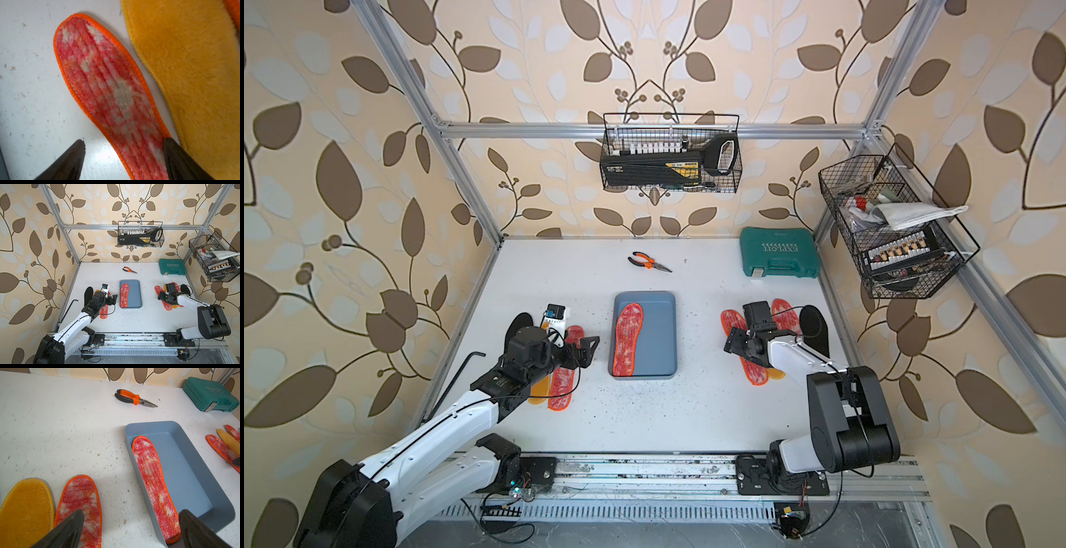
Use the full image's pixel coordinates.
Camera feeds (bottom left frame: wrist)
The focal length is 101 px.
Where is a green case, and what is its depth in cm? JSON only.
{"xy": [210, 394], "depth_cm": 46.2}
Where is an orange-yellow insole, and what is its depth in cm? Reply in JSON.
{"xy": [22, 511], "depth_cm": 16.2}
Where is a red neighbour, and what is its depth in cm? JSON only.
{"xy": [80, 500], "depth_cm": 18.7}
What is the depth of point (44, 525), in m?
0.160
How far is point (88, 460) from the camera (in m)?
0.234
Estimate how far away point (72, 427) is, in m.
0.267
